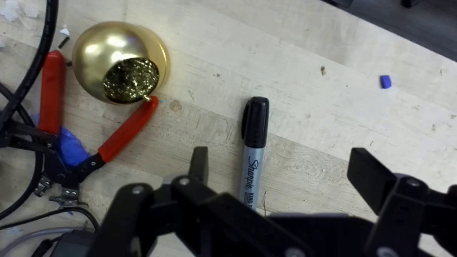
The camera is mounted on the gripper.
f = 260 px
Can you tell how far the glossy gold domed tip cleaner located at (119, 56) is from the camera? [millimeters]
Approximately 186 millimeters.
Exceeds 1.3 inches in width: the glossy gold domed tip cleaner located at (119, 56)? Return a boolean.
True
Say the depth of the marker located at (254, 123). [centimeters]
It's about 25.7 centimeters away.
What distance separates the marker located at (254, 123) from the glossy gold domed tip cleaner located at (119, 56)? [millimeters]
~133 millimeters
